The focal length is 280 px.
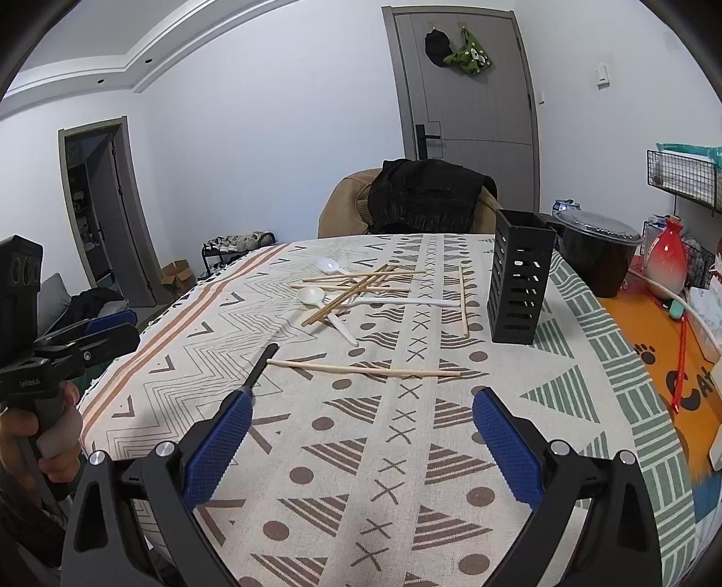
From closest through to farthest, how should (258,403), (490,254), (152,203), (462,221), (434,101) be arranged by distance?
(258,403)
(490,254)
(462,221)
(434,101)
(152,203)

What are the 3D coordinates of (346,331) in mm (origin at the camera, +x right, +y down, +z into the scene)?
(-17, 42, 312)

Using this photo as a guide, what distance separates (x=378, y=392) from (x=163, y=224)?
293.0 centimetres

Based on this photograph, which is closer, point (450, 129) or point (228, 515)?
point (228, 515)

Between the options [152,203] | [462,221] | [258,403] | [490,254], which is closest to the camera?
[258,403]

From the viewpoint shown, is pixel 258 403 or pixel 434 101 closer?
pixel 258 403

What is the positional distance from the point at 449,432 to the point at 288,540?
0.448 feet

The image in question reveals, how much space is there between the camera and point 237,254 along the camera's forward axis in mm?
1969

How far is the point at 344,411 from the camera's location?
8.41 inches

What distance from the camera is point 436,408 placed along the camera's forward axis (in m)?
0.204

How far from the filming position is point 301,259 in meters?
0.572

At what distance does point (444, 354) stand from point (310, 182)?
1.828m

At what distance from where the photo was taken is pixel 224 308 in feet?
1.355

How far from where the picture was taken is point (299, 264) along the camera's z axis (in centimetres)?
52.7

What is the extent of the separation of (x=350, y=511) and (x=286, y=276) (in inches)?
15.41

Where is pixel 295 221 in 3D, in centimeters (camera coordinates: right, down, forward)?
(-47.9, -53.5, 198.1)

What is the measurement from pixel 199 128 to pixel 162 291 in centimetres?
165.3

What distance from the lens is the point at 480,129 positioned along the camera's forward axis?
1.422 metres

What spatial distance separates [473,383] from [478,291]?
165 millimetres

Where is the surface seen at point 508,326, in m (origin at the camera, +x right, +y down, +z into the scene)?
(0.149, 0.032, 0.253)

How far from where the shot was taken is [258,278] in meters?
0.480

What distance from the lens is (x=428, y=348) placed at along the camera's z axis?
26.9cm

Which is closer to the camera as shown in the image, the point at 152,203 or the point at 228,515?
the point at 228,515
